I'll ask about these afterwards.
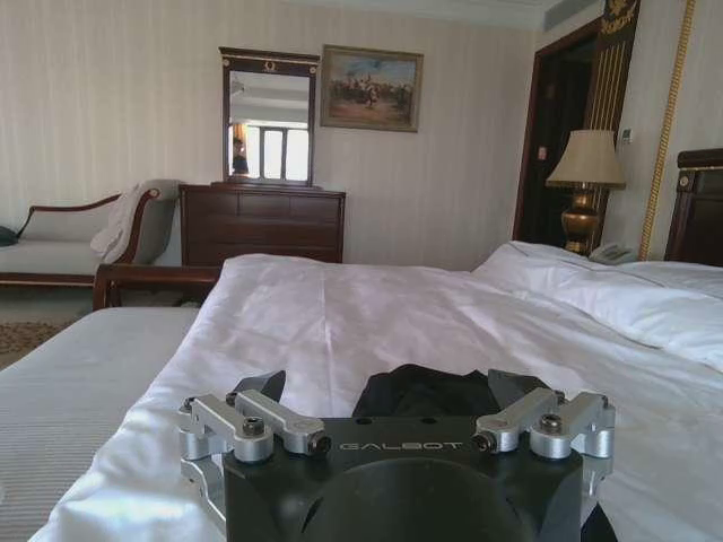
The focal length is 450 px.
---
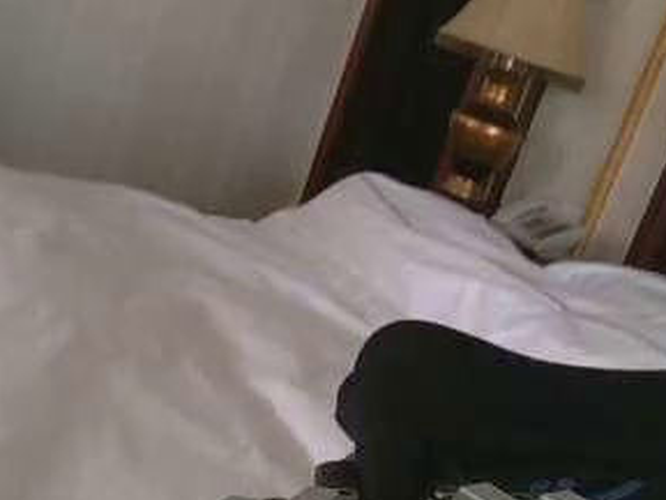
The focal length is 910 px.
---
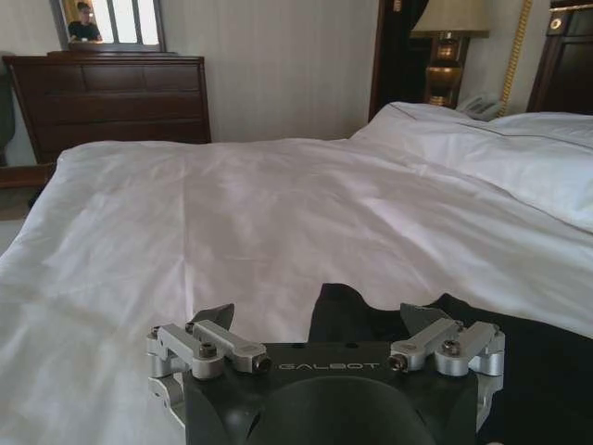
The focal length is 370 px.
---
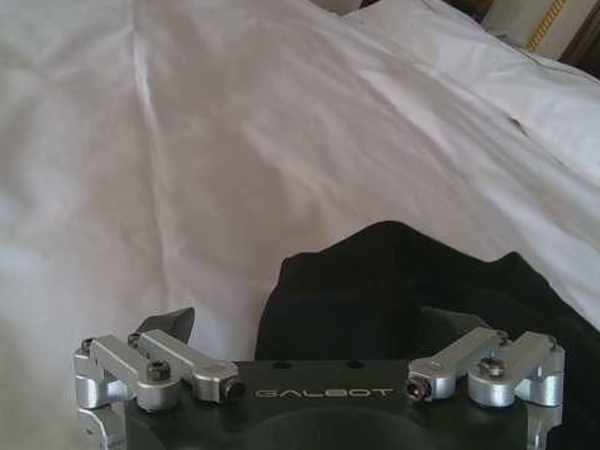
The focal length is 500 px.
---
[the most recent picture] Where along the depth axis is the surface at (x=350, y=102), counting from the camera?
0.62 meters
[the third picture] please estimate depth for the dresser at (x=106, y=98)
2.36 meters
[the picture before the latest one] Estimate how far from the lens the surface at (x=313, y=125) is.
3.39 meters
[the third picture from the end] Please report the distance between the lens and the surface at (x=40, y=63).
3.18 meters
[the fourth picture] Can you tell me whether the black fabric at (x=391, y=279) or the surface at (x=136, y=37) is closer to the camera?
The black fabric at (x=391, y=279)
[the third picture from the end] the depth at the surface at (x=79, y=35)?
3.20 meters
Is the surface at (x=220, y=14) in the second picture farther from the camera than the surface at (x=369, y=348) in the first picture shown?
Yes
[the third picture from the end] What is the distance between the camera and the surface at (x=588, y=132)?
2.51 meters
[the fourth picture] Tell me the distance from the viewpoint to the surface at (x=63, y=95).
0.34 meters
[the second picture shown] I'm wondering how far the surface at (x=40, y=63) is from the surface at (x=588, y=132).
1.88 meters
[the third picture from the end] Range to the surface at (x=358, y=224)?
1.44 meters
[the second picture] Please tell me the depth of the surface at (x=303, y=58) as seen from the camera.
3.62 meters
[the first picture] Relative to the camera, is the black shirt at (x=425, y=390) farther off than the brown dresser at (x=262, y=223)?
No
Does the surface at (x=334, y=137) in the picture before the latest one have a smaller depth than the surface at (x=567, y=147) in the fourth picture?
No
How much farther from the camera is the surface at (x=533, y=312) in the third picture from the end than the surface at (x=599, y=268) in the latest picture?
0.64 meters
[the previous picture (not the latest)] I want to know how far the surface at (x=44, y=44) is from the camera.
2.52 meters
